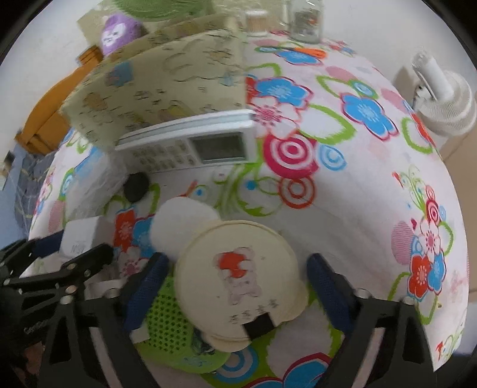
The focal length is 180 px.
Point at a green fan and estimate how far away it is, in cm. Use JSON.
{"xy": [174, 344], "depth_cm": 9.6}
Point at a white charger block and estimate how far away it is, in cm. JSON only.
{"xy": [83, 235], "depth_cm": 11.6}
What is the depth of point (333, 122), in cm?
15.8
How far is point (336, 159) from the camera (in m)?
0.140
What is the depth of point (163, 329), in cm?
10.1
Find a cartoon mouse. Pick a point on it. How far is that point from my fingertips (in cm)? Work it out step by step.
Where the fingertips would meet: at (238, 255), depth ≈ 12.9 cm
Cartoon mouse: at (235, 266), depth ≈ 9.9 cm
Ahead = object depth − fingertip depth = 9.9 − 12.9 = -3.0 cm
Right of the fingertips ≈ -0.2 cm
Down from the fingertips ≈ -0.2 cm
Straight-line distance = √(ahead² + right² + down²) = √((-3.0)² + (-0.2)² + (-0.2)²) = 3.0 cm
